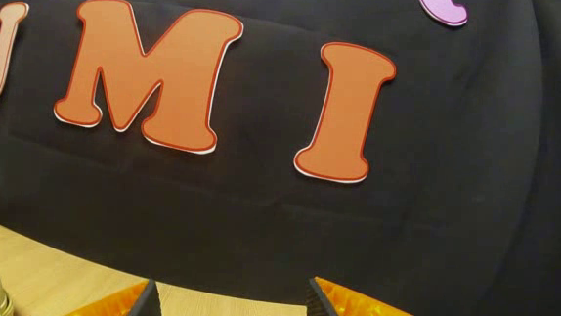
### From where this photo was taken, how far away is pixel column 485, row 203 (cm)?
roughly 65.0 cm

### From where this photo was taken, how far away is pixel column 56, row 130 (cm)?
roughly 52.3 cm

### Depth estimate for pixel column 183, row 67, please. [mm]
roughly 532 mm

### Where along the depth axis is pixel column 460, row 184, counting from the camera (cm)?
roughly 63.8 cm

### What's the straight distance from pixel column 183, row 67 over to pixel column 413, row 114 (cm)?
roughly 47.2 cm

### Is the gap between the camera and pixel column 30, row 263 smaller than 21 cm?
nope

